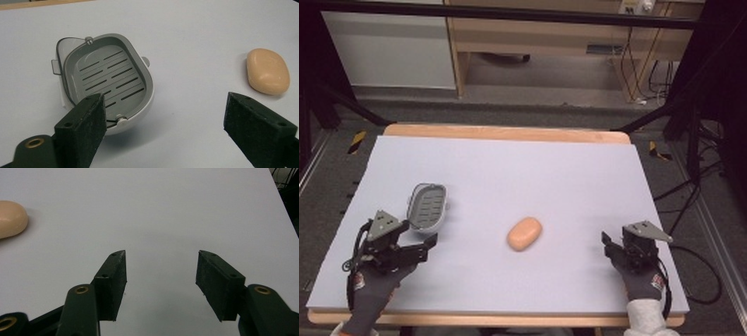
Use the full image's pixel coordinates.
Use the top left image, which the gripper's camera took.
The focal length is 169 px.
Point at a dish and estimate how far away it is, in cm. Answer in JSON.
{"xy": [107, 81], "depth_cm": 18.4}
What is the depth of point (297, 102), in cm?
23.3
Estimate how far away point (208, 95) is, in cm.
22.7
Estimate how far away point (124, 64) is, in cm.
19.1
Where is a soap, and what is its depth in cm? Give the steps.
Position in the image: (268, 71)
Opposite edges: (247, 72), (289, 72)
Size in pixels = 289 - 247 = 42 px
Real size ≈ 5.8 cm
Depth = focal length · real size / size in pixels = 169 · 5.8 / 42 = 23.3 cm
